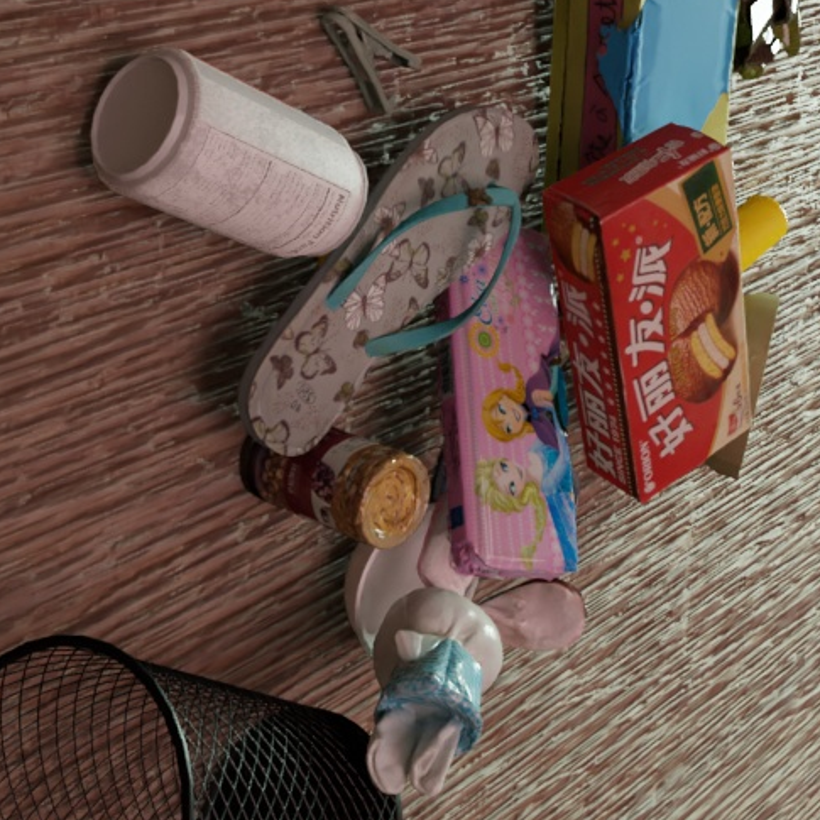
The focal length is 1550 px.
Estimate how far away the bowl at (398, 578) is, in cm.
101.2
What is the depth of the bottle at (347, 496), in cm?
90.1
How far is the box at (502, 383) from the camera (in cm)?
98.1
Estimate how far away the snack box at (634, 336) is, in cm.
103.7
